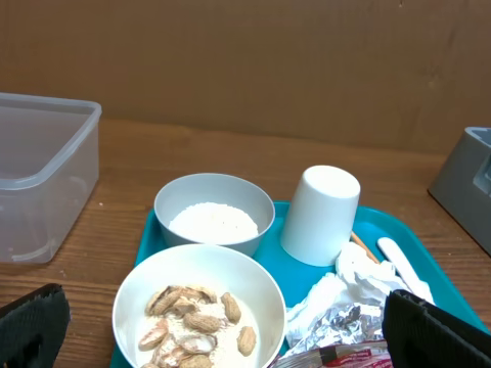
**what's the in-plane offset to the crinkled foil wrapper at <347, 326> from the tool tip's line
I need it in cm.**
right by 9.1 centimetres, down by 13.3 centimetres

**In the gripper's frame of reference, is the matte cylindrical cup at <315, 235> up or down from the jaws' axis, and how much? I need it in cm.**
down by 11.4 centimetres

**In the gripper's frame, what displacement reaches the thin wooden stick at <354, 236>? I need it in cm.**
right by 13.8 centimetres, down by 13.7 centimetres, forward by 22.9 centimetres

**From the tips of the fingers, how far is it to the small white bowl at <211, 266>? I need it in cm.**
19.1 centimetres

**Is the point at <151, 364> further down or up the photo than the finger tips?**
down

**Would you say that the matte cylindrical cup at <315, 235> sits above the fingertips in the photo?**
yes

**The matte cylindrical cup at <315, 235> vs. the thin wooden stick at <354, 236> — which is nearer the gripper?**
the matte cylindrical cup

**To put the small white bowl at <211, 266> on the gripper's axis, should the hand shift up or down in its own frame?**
down

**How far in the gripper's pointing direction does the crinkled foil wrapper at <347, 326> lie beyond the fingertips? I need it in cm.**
10.6 centimetres

